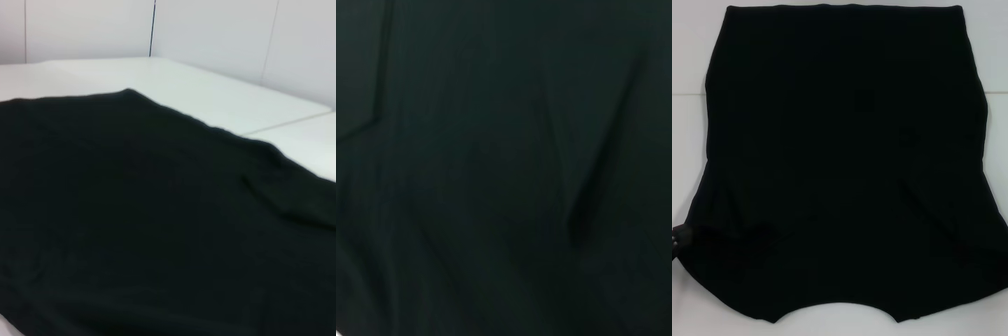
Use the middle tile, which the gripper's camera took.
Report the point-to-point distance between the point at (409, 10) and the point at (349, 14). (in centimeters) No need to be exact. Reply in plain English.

I'd say 8 centimetres.

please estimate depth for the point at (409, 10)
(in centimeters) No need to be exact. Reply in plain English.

Roughly 43 centimetres from the viewpoint.

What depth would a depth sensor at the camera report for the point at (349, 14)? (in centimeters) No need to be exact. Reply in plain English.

I'd say 48 centimetres.

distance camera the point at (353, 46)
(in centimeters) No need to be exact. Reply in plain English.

Roughly 46 centimetres.

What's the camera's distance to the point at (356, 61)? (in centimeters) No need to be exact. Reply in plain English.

Roughly 45 centimetres.

